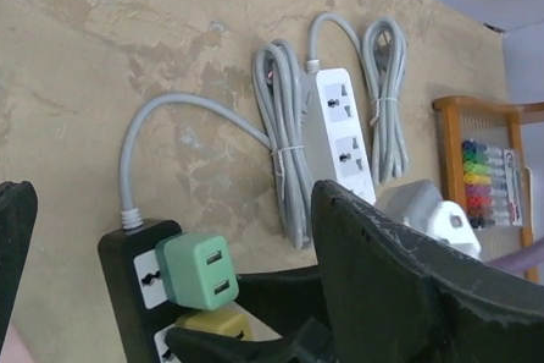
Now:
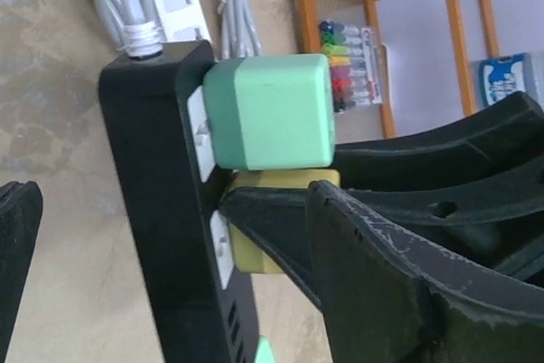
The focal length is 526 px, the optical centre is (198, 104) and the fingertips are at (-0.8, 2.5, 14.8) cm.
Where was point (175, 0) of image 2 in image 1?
[338, 113]
